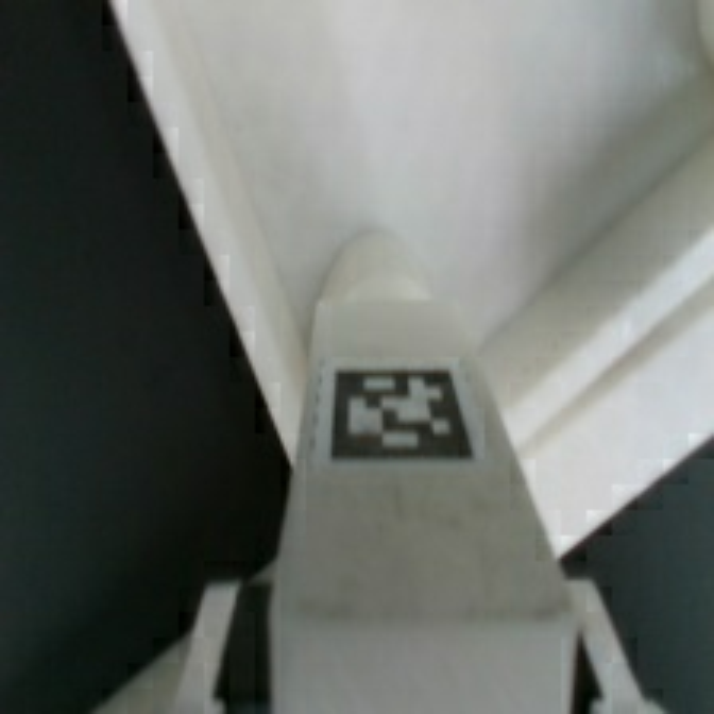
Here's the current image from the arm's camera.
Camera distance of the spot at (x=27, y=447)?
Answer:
Approximately 14.9 cm
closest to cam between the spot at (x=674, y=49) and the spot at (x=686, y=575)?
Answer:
The spot at (x=674, y=49)
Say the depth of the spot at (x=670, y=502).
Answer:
Approximately 17.1 cm
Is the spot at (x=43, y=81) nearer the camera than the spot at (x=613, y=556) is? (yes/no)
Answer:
Yes
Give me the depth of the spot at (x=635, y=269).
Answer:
Approximately 13.1 cm
